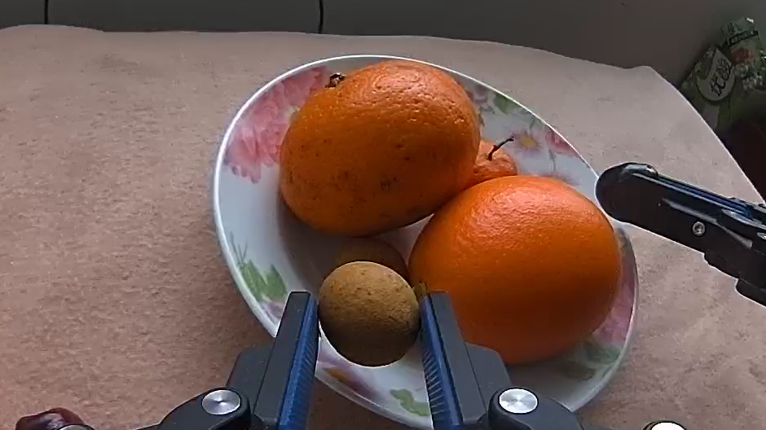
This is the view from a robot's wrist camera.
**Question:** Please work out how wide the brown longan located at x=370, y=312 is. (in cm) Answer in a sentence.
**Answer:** From the image, the width of the brown longan located at x=370, y=312 is estimated at 2.4 cm.

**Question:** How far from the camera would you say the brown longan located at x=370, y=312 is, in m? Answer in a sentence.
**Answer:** From where the picture was taken, the brown longan located at x=370, y=312 is about 0.112 m away.

